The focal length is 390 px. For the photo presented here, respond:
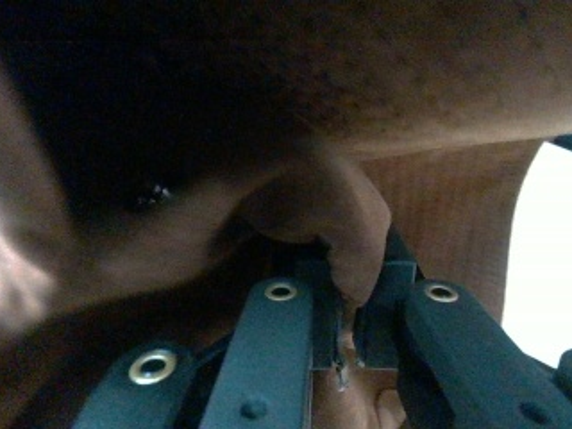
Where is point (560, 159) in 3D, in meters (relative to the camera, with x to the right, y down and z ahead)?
(0.388, -0.077, 0.532)

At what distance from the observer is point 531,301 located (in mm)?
354

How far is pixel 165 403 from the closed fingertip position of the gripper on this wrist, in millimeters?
68

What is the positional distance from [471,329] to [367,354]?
0.026 m

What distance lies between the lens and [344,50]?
0.265 feet

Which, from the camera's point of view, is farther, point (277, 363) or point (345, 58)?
point (345, 58)

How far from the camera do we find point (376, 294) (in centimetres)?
8.1

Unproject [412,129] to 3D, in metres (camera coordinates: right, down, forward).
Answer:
(0.027, -0.018, 0.083)

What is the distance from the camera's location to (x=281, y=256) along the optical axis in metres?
0.085

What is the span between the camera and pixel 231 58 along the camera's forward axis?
85 millimetres

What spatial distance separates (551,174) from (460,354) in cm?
56.4

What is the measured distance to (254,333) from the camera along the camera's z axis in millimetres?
63

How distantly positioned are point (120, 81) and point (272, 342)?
58mm

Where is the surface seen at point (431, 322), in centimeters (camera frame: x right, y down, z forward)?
(2.5, 1.8, 6.5)

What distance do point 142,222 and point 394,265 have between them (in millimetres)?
52

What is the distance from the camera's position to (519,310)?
1.140 feet

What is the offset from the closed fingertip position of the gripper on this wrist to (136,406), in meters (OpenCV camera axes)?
(-0.033, 0.020, -0.058)

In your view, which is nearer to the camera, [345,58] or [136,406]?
[136,406]

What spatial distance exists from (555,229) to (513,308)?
136mm

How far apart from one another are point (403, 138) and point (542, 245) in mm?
417

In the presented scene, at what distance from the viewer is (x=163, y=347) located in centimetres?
6.4

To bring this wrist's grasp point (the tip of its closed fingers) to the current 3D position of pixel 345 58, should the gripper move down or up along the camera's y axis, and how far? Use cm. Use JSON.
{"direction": "up", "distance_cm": 3.9}

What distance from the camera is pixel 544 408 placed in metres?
0.048
